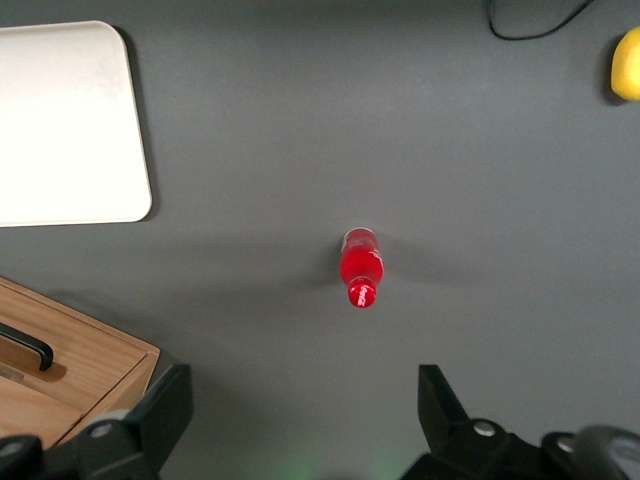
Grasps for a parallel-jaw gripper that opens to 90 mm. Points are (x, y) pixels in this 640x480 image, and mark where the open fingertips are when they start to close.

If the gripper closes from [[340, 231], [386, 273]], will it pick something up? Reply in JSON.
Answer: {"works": false, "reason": "slips"}

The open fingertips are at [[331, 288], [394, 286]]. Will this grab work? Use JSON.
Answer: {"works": true}

